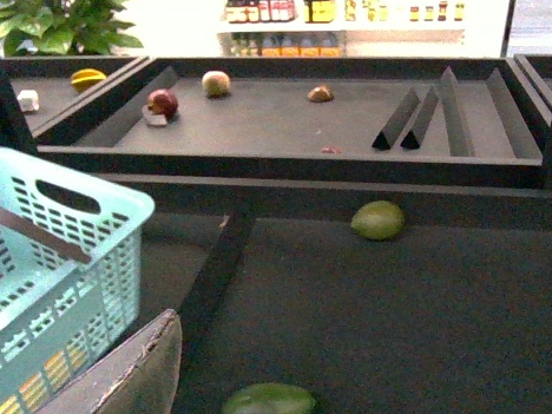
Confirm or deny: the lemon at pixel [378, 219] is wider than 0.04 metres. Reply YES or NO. YES.
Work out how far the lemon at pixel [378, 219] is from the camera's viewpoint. Around 0.806 metres.
